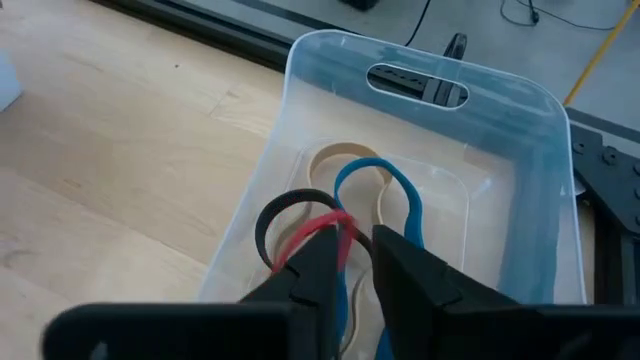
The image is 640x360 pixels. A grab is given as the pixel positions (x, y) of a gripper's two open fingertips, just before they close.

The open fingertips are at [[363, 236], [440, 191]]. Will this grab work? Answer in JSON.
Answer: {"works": true}

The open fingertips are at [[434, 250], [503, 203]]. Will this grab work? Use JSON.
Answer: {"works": false, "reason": "misses"}

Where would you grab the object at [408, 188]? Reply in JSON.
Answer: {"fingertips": [[323, 170], [440, 224]]}

